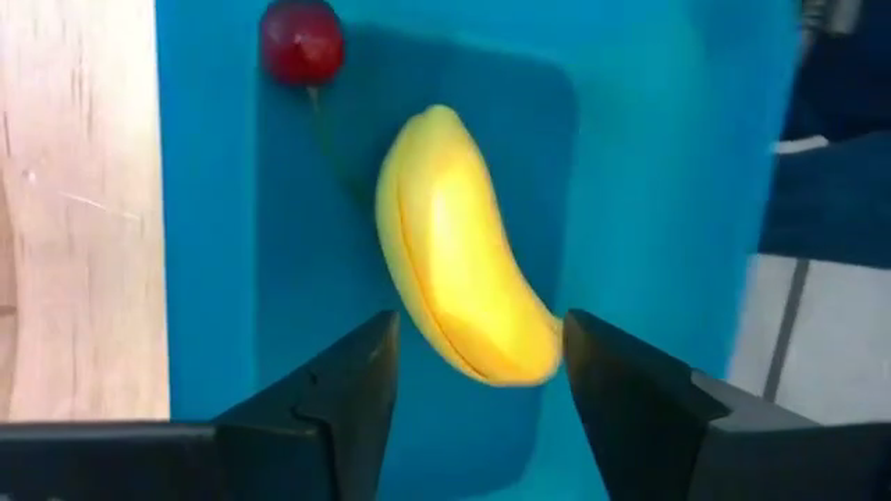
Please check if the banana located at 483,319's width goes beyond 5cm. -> no
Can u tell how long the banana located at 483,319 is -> about 8.1cm
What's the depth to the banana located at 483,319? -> about 12.4cm
